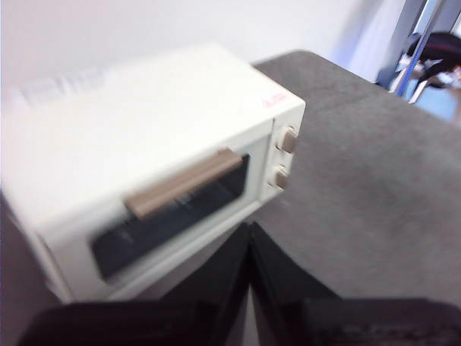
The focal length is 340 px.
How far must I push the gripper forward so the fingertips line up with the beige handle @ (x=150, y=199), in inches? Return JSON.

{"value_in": 7.9}

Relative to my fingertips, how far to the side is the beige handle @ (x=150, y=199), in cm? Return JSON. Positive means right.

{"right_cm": -9.7}

